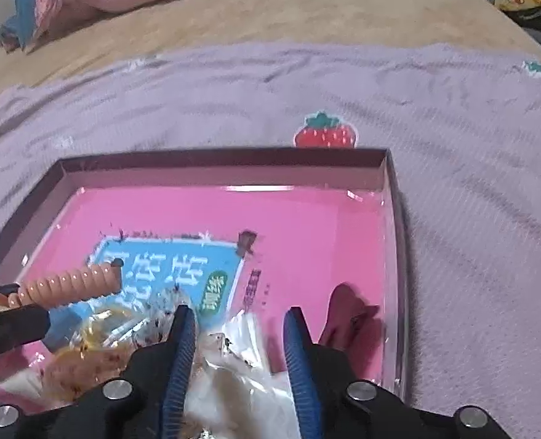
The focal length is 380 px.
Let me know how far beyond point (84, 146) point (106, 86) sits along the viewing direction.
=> 11.4 centimetres.
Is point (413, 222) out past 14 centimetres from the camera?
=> Yes.
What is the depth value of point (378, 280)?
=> 23.0 centimetres.
